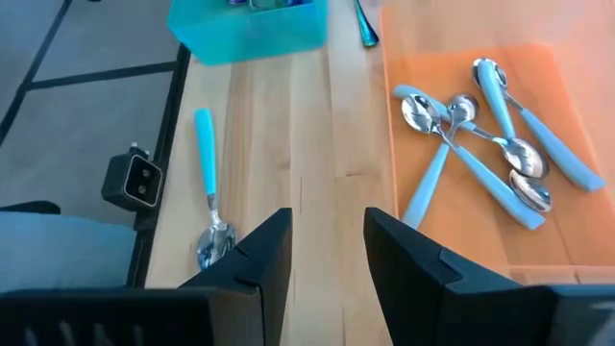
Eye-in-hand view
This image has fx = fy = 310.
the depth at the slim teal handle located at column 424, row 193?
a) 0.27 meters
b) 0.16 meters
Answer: a) 0.27 meters
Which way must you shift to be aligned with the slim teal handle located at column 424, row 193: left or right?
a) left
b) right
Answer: b) right
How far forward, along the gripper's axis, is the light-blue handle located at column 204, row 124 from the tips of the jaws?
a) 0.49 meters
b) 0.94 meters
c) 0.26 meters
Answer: c) 0.26 meters
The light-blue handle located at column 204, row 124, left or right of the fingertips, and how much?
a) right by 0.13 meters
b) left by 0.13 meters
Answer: b) left by 0.13 meters
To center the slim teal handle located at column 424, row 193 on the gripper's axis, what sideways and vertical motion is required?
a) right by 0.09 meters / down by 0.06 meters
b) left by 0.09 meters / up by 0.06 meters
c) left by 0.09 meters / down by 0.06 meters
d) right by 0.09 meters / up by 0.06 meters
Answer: a) right by 0.09 meters / down by 0.06 meters
